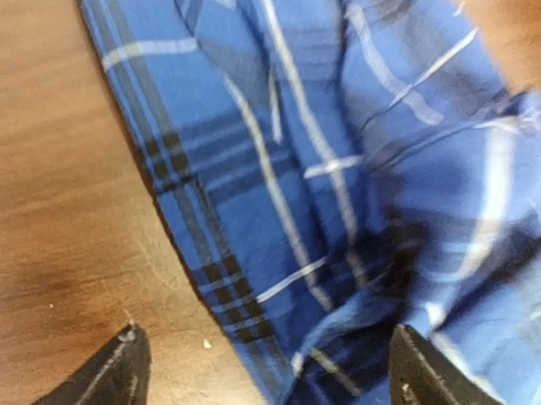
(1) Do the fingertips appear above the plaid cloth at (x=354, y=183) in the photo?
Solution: No.
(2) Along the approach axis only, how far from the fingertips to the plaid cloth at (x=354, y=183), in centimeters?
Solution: About 9.4 cm.
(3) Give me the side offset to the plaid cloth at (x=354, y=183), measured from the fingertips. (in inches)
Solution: Right 1.6 in.
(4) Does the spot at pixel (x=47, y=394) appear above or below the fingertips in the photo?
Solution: Below.
